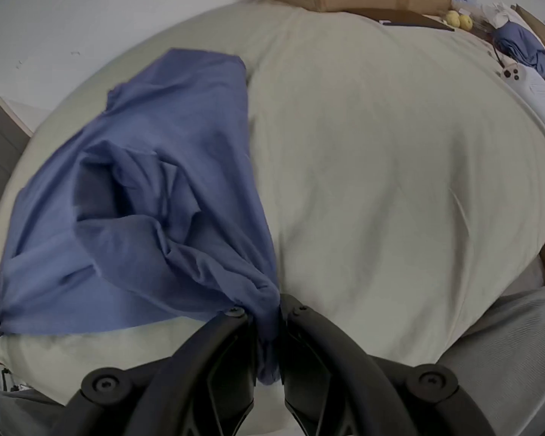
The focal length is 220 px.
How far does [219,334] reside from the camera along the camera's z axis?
0.072m

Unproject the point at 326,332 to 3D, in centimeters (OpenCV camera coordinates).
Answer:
(2.0, 4.2, 7.1)

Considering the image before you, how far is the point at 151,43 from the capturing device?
1.404ft

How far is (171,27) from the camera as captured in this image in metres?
0.516

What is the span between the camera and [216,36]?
321 mm

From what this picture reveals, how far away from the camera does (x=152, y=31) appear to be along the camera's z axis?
0.604m

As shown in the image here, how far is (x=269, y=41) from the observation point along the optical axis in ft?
0.860

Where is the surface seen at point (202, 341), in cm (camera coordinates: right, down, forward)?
(-2.5, 4.5, 6.7)

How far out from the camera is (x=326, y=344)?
0.065 meters

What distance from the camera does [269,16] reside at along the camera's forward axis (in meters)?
0.358

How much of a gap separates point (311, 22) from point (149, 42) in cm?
51.7

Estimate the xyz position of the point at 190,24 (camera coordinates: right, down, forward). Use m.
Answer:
(-0.266, -0.617, 0.466)

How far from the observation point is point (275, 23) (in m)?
0.315
